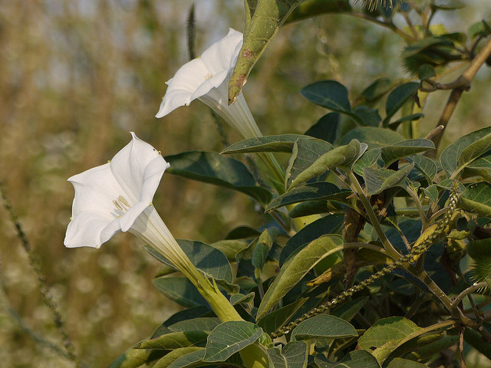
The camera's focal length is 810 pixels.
<question>Say the depth of pixel (x=390, y=152). I need it in millimeters.</question>
<answer>546 mm</answer>
<question>Report the depth value at the plant stem located at (x=372, y=216). I need it in millimeters.</question>
<answer>548 mm</answer>
<question>Are the camera and the thorny stalk located at (x=384, y=271) separated by more than 200 mm?</question>
<answer>yes</answer>
<question>How far off is the flower tube located at (x=133, y=214) from whoever took this picture (millimeters)?</question>
<answer>560 mm</answer>
<question>I'm wondering how far the flower tube located at (x=133, y=214) is from the plant stem located at (x=372, y=216). I need it in millimeters.</question>
<answer>163 mm</answer>
<question>closer one? the oval green leaf located at (x=217, y=172) / pixel (x=274, y=315)</question>
<answer>pixel (x=274, y=315)</answer>
